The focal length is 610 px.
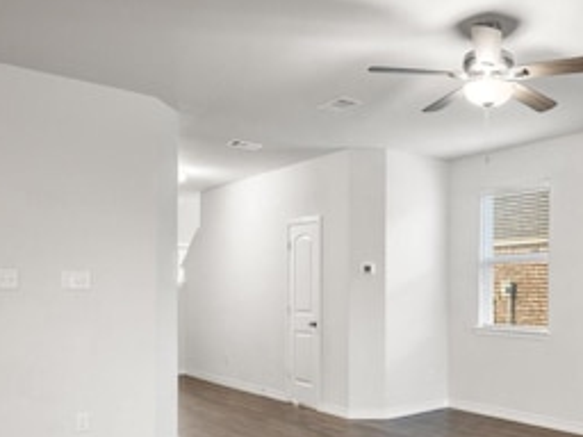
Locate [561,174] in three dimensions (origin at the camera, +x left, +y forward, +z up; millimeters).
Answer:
(-2437, 5245, 423)

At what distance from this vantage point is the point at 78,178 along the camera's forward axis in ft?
15.2

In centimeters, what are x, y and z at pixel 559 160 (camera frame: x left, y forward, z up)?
(-242, 528, 55)

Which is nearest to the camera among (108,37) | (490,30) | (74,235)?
(490,30)

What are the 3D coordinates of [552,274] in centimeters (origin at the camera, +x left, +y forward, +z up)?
(-239, 523, -49)

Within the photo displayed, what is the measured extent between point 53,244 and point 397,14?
2.69 metres

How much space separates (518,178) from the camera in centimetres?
568

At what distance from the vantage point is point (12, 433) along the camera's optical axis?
422 cm

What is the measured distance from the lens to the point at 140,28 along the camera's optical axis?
3.71 meters

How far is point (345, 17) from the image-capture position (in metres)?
3.29

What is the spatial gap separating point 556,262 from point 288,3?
338cm

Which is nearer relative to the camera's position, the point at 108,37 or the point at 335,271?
the point at 108,37

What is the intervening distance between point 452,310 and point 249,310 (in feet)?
8.78

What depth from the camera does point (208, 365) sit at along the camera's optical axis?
8745 mm

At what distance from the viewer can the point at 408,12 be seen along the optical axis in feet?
10.4

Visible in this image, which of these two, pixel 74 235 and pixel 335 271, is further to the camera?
pixel 335 271

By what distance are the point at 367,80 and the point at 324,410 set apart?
11.5ft

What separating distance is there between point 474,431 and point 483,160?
8.89ft

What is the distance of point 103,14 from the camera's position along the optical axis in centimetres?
358

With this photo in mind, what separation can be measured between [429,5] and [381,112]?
6.01 ft

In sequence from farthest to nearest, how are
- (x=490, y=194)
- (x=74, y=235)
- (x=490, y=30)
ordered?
(x=490, y=194) → (x=74, y=235) → (x=490, y=30)

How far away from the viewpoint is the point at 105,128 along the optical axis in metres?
4.75

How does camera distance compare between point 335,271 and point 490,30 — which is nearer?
point 490,30
